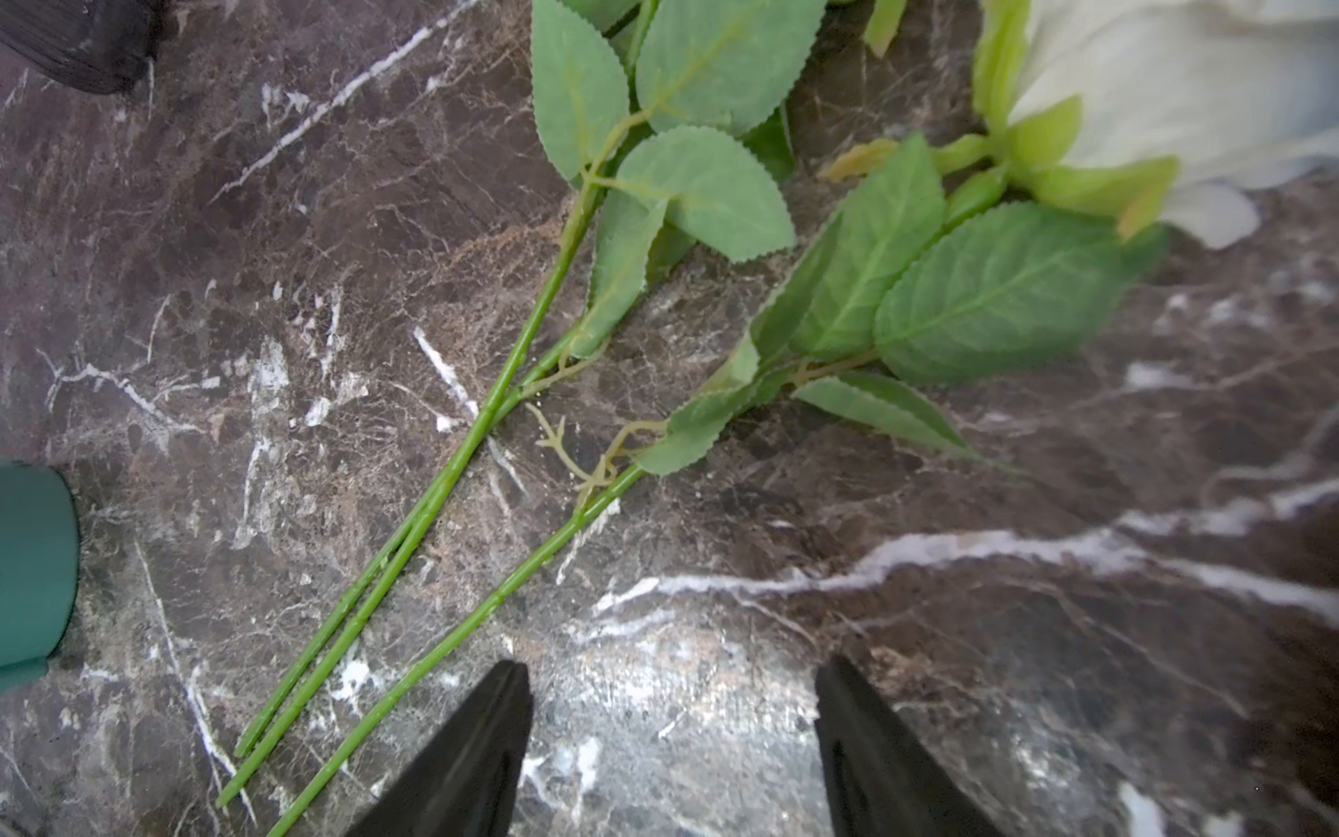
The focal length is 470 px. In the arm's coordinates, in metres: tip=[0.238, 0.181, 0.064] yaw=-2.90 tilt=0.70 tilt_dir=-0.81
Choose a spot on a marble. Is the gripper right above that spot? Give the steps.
Marble: at (281, 228)
Spot straight below the gripper: (734, 618)
Offset right in the picture ≈ -0.234 m
Offset up in the picture ≈ 0.159 m
Picture right, in the arm's axes = (cos(yaw), sin(yaw)) = (cos(-2.90), sin(-2.90)) = (-0.971, -0.239)
Picture up, in the arm's axes = (-sin(yaw), cos(yaw)) = (0.239, -0.971)
Move = offset right × picture right + offset up × picture up = -0.234 × (-0.971, -0.239) + 0.159 × (0.239, -0.971) = (0.265, -0.098) m
Target = tip + move = (0.238, 0.181) + (0.265, -0.098) = (0.503, 0.083) m
Length of the move = √(0.265² + (-0.098)²) = 0.283 m
Lined up (within 0.02 m)? 0.283 ≥ 0.02, so no
